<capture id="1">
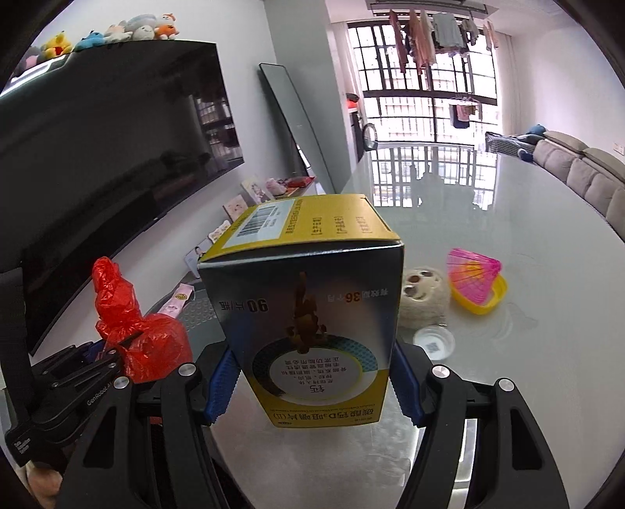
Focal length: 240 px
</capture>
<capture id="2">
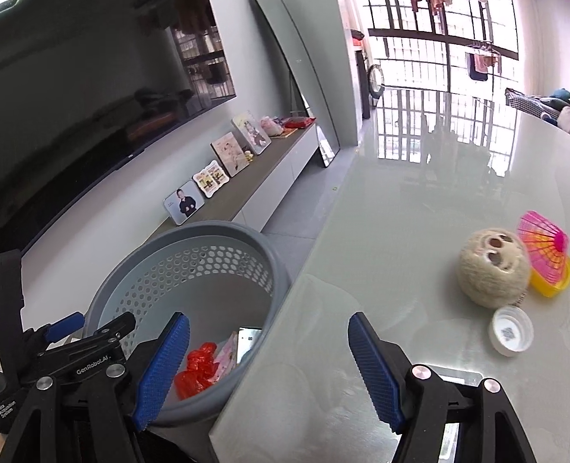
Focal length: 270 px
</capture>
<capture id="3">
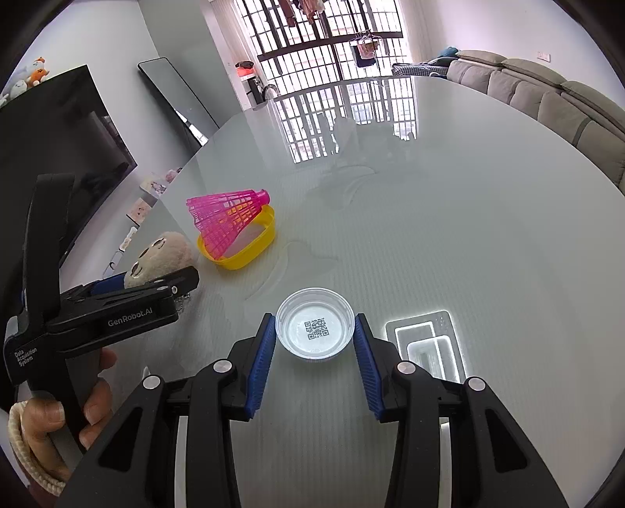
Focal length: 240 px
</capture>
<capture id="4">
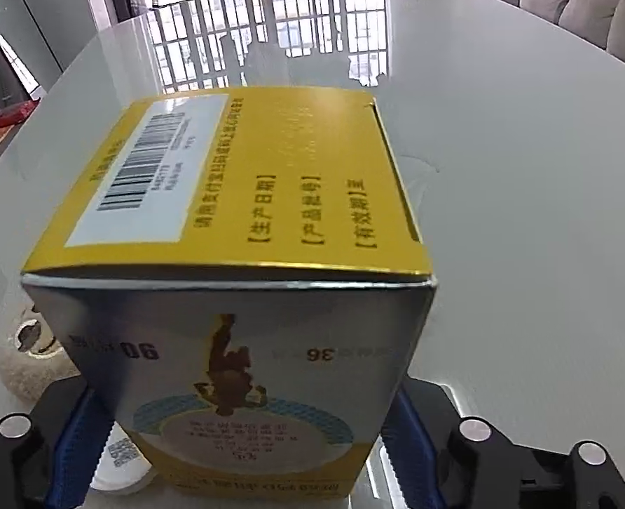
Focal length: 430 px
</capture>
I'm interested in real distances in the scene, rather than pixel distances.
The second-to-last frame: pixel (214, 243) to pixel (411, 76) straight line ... 38.5 inches
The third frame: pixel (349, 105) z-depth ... 17.7 inches
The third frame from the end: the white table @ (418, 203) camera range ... 11.0 inches
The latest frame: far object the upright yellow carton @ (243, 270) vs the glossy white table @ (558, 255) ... the glossy white table
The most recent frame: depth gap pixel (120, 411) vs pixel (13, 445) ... 1.0 inches
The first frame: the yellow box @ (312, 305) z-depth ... 2.9 inches
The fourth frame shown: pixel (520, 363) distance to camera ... 6.9 inches
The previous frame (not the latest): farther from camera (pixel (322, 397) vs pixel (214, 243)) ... pixel (214, 243)
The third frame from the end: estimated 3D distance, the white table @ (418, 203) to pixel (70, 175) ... 33.2 inches
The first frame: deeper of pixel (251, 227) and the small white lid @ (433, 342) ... the small white lid @ (433, 342)
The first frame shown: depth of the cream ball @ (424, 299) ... 8.5 inches
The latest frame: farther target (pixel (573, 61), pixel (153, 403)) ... pixel (573, 61)
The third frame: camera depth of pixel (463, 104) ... 14.4 inches
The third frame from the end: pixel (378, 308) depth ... 7.4 inches
